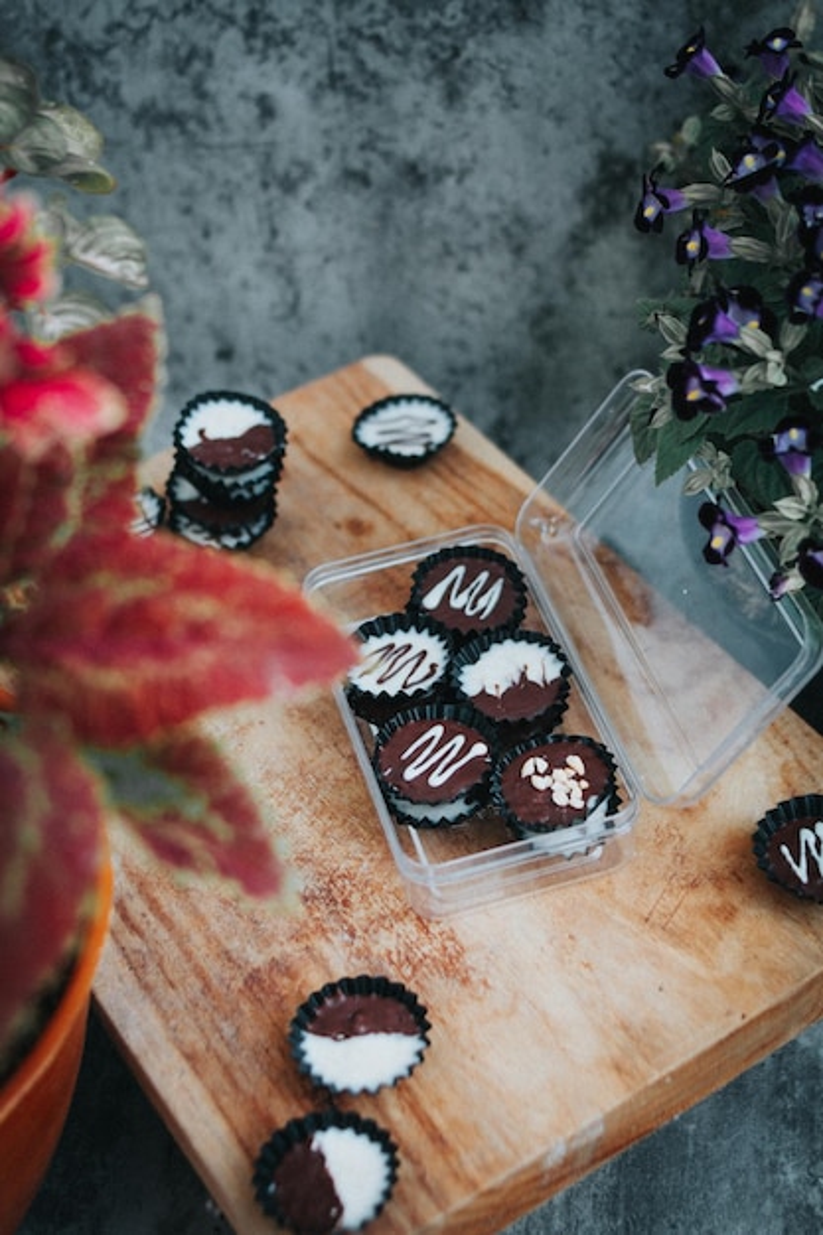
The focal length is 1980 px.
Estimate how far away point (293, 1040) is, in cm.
54.6
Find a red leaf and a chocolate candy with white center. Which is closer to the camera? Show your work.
Red leaf: at (139, 391), depth ≈ 44.1 cm
Chocolate candy with white center: at (435, 764), depth ≈ 59.1 cm
Compare the depths: 44.1 < 59.1
Answer: red leaf
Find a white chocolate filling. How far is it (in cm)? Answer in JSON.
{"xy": [362, 1058], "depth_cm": 54.0}
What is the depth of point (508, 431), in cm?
87.6
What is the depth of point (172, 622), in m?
0.407
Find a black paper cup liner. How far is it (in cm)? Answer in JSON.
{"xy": [362, 1032], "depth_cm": 54.4}
